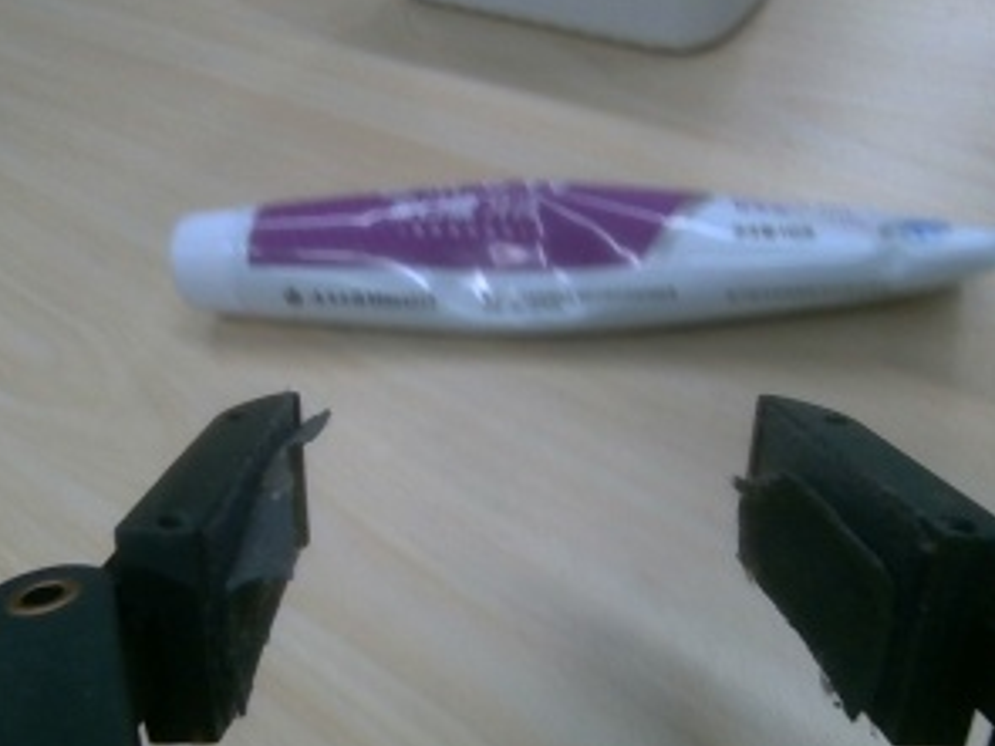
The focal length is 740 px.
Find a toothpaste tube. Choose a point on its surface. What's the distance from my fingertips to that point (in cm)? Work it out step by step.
Where the fingertips would meet: at (515, 434), depth ≈ 11.2 cm
Toothpaste tube: at (514, 254), depth ≈ 17.8 cm
Ahead = object depth - fingertip depth = 17.8 - 11.2 = 6.6 cm
Right of the fingertips ≈ 0.5 cm
Down from the fingertips ≈ -3.9 cm
Total distance = sqrt(ahead^2 + right^2 + down^2) = sqrt(6.6^2 + 0.5^2 + (-3.9)^2) = 7.7 cm
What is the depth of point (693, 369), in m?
0.18
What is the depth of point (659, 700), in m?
0.14
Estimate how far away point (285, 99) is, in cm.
27.5
